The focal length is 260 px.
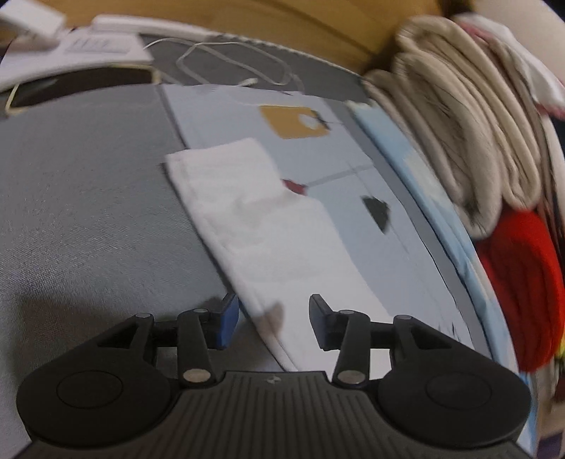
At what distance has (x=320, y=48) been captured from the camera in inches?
20.51

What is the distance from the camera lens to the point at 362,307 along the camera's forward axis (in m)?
0.254

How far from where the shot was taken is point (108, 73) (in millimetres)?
214

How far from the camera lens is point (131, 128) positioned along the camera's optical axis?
0.206 meters

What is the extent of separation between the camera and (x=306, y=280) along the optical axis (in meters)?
0.232

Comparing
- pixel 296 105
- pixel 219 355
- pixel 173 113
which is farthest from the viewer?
pixel 296 105

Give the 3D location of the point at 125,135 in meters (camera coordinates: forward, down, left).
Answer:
(0.200, -0.094, 0.138)

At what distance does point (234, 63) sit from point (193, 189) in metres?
0.272

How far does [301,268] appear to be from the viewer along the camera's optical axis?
0.235 metres

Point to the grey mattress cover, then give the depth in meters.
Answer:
[88,211], 0.157 meters

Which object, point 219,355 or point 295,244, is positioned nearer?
point 219,355

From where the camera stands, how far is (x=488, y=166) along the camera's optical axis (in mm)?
464

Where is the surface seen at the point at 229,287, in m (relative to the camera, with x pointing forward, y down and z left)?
(0.193, 0.038, 0.035)

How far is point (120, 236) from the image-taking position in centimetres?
16.4

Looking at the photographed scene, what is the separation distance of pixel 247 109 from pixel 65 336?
0.308m

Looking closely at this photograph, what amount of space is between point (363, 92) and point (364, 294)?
575 mm

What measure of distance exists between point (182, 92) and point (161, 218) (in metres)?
0.172

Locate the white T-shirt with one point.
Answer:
(260, 225)
